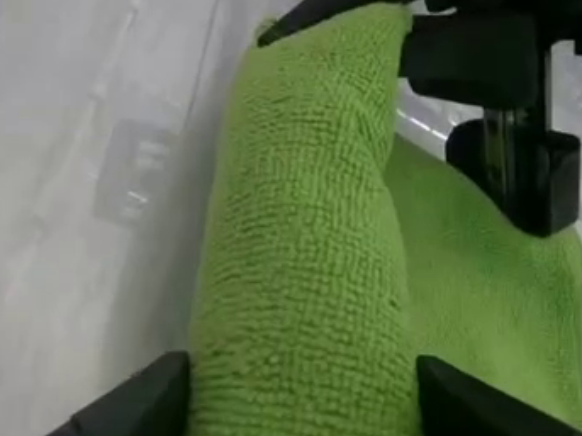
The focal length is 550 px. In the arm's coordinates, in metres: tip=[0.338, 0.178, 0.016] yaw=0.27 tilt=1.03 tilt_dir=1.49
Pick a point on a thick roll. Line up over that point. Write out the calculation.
Thick roll: at (299, 260)
Spot straight below the gripper: (302, 371)
Offset right in the picture ≈ -0.009 m
Offset up in the picture ≈ 0.016 m
Picture right, in the arm's axes = (cos(yaw), sin(yaw)) = (cos(0.27), sin(0.27)) = (0.964, 0.267)
Picture up, in the arm's axes = (-sin(yaw), cos(yaw)) = (-0.267, 0.964)
Move = offset right * picture right + offset up * picture up = -0.009 * (0.964, 0.267) + 0.016 * (-0.267, 0.964) = (-0.013, 0.013) m
Target = tip + move = (0.338, 0.178) + (-0.013, 0.013) = (0.325, 0.191) m
Length of the move = sqrt((-0.013)^2 + 0.013^2) = 0.018 m
Already lined up (within 0.02 m)? 0.018 < 0.02, so yes
